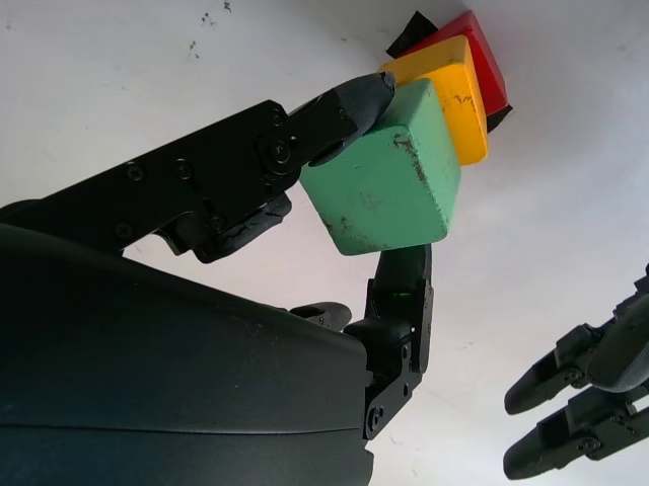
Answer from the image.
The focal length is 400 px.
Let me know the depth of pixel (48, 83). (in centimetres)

34.8 centimetres

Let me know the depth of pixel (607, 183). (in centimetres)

27.0 centimetres

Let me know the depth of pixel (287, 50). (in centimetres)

27.2 centimetres

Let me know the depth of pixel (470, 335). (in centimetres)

40.2 centimetres

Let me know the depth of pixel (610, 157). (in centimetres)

25.8 centimetres

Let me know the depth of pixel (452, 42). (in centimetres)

18.2 centimetres

